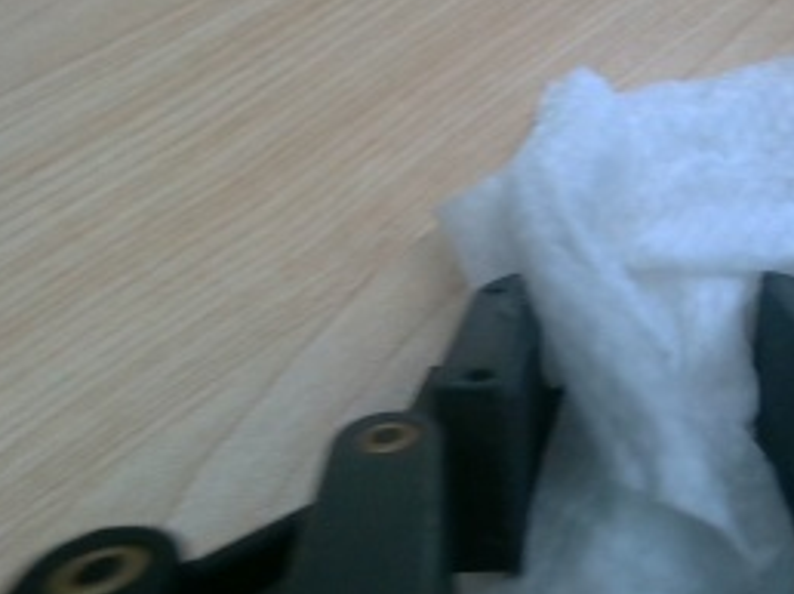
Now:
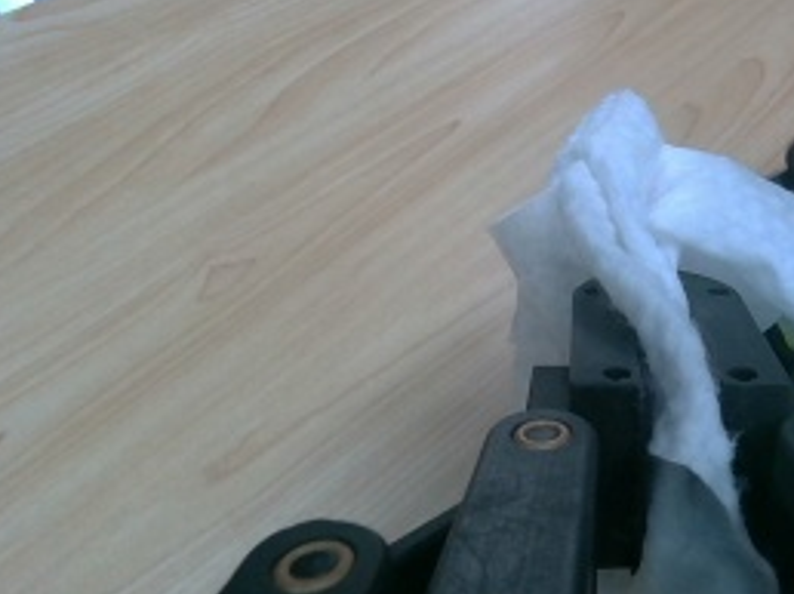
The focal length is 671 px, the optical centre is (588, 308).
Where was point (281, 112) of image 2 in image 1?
out of view
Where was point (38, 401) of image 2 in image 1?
out of view
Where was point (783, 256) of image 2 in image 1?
moved
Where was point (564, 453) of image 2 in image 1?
on the gripper
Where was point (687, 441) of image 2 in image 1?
moved
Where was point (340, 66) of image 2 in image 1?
out of view
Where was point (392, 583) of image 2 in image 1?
on the gripper
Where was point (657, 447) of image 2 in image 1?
moved
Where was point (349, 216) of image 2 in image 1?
out of view
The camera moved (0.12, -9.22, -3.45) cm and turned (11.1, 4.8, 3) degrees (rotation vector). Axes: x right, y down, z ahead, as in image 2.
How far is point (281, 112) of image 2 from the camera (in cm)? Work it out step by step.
In image 1: out of view, so can't triangulate
Depth ≈ 26.3 cm
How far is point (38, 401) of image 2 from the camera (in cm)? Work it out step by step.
In image 1: out of view, so can't triangulate
Depth ≈ 19.7 cm
